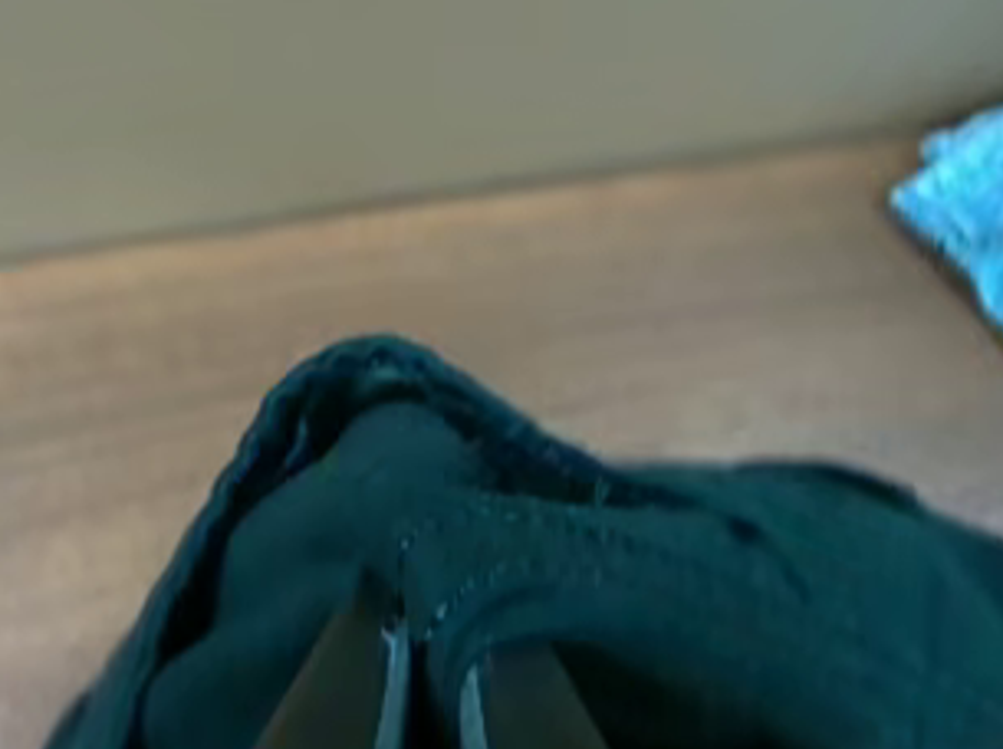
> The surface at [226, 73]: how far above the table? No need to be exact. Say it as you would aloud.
Ten centimetres.
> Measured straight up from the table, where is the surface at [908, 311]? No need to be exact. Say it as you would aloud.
Zero centimetres.
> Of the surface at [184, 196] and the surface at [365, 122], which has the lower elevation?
The surface at [184, 196].
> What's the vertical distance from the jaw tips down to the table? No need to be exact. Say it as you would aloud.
Thirty centimetres.
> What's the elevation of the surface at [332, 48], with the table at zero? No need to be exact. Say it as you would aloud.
Eleven centimetres.
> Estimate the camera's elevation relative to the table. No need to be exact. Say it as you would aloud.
Thirty-nine centimetres.
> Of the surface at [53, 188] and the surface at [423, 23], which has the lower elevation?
The surface at [53, 188].
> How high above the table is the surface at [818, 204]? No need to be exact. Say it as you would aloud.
Zero centimetres.
